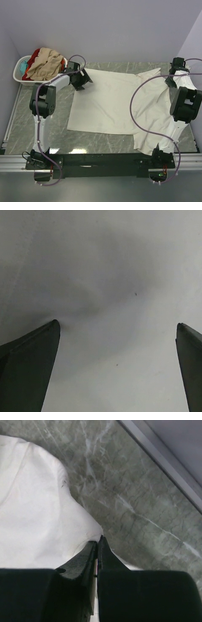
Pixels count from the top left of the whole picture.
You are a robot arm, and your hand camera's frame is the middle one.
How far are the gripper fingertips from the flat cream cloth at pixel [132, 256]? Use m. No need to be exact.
0.05 m

